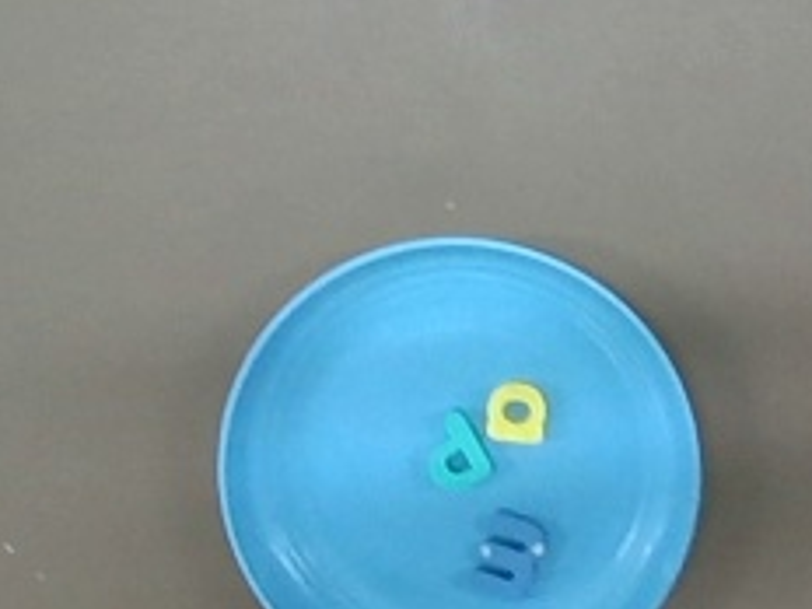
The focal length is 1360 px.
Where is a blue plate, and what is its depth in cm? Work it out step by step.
Pixel: (449, 561)
Endpoints: (218, 472), (698, 472)
Span in the image = 698 − 218 = 480 px
True span ≈ 19.7 cm
Distance = focal length × true span / span in the image = 1360 × 19.7 / 480 = 55.8 cm
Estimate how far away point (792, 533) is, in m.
0.579
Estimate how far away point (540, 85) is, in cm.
56.3
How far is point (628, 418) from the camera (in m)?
0.567
